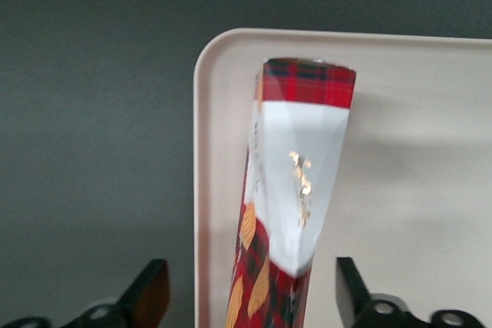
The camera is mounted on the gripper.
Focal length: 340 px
1. Quick one: lateral offset from the jaws to the long red cookie box at pixel 289,205? Use a full sentence.
The left-right offset of the long red cookie box at pixel 289,205 with respect to the end effector is 0.7 inches right.
2. Determine, in the wrist camera frame, whether the TCP must shift up or down to point straight at the long red cookie box at pixel 289,205. Use a full sentence.
The gripper, to aim squarely at the long red cookie box at pixel 289,205, must move in the image up.
